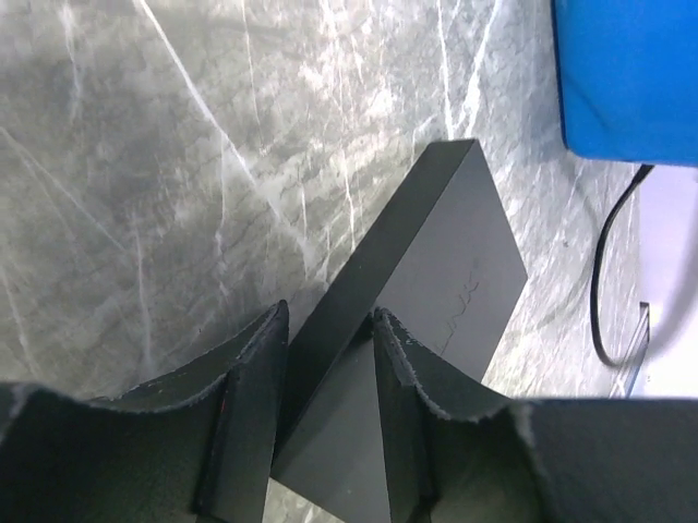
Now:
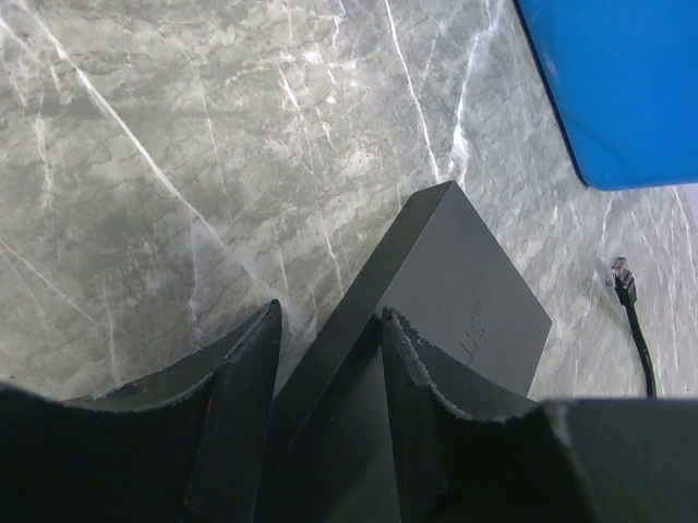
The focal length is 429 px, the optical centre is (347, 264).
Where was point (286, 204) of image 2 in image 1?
[313, 139]
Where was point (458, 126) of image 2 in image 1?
[474, 75]
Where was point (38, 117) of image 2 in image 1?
[66, 5]
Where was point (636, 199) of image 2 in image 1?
[601, 168]
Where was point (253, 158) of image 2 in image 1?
[287, 85]
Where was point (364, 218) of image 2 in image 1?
[381, 162]
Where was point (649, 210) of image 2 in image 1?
[609, 179]
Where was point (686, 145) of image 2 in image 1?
[669, 129]
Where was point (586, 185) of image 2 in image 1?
[567, 149]
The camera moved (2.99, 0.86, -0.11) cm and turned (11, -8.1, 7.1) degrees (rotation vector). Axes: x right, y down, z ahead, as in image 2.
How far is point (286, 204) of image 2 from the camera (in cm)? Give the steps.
In image 1: (313, 139)
Lens distortion: small
Corrected for the turn = (313, 139) rotated by (-11, 8.1, -7.1) degrees = (364, 226)
Disparity in x = 364 - 286 = 78 px
Pixels from centre = 364 - 347 = 17 px
Depth = (focal length · move right - pixels from centre · move ahead) / disparity = (429 · 2.99 - 17 · (-0.11)) / 78 = (1282.71 - (-1.87)) / 78 = 1284.58 / 78 = 16.5 cm
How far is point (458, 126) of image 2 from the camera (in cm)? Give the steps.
In image 1: (474, 75)
Lens distortion: small
Corrected for the turn = (474, 75) rotated by (-11, 8.1, -7.1) degrees = (513, 143)
Disparity in x = 513 - 458 = 55 px
Pixels from centre = 513 - 347 = 166 px
Depth = (focal length · move right - pixels from centre · move ahead) / disparity = (429 · 2.99 - 166 · (-0.11)) / 55 = (1282.71 - (-18.26)) / 55 = 1300.97 / 55 = 23.7 cm
